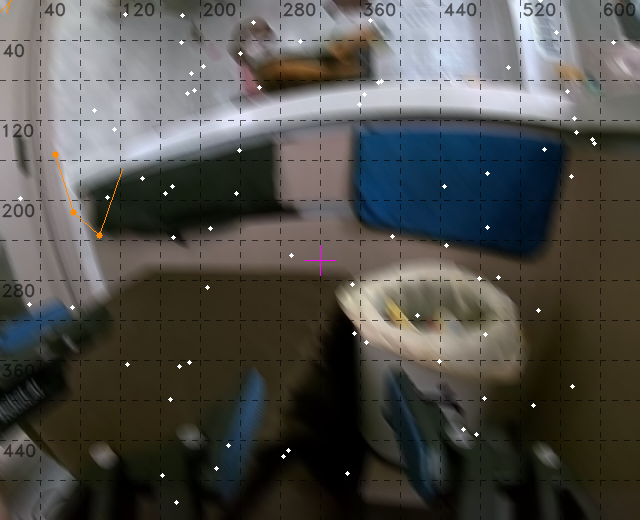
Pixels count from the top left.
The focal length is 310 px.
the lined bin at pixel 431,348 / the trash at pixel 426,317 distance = 211 millimetres
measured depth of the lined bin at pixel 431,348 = 328 millimetres
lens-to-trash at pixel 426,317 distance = 530 millimetres
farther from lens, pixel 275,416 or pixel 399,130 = Pixel 399,130
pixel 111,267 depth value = 888 millimetres
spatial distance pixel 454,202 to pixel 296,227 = 305 millimetres
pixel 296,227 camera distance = 615 millimetres
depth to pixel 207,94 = 1144 millimetres
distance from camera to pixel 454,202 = 490 millimetres
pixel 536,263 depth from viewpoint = 472 millimetres
